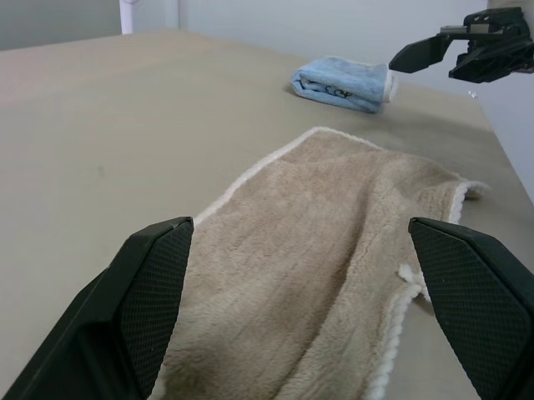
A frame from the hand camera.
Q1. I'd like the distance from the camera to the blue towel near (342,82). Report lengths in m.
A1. 0.504 metres

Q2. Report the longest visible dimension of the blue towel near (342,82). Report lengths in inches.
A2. 5.7 inches

